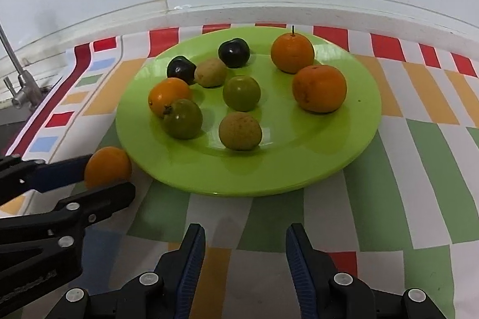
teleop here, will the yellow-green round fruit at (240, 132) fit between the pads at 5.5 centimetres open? Yes.
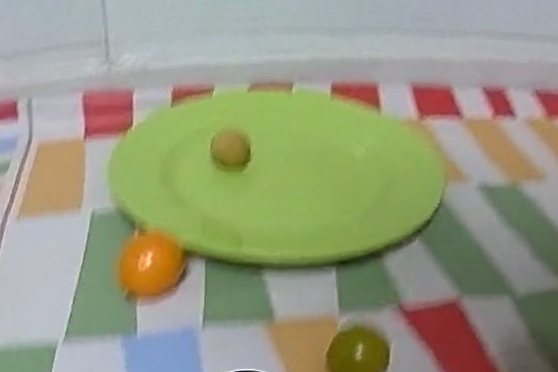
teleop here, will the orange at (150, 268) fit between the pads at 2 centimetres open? No.
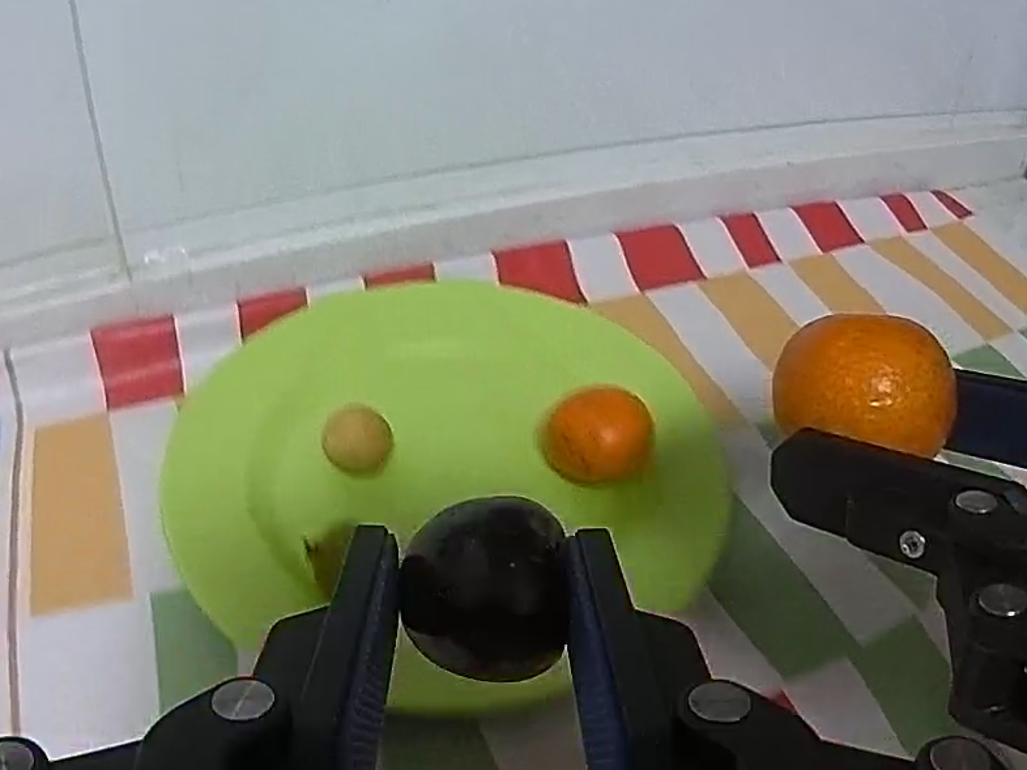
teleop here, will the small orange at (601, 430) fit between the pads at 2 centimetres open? No.
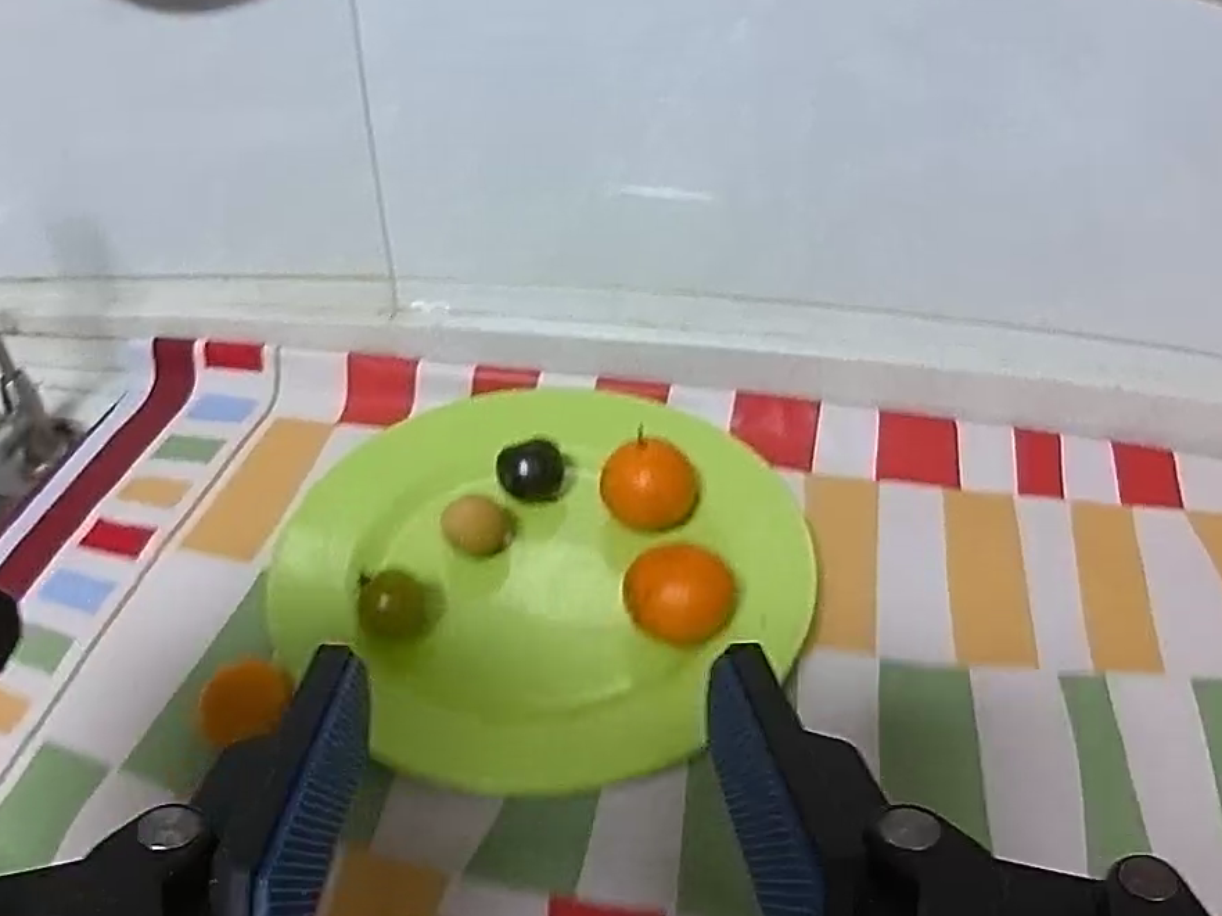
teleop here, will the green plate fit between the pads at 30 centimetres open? Yes.
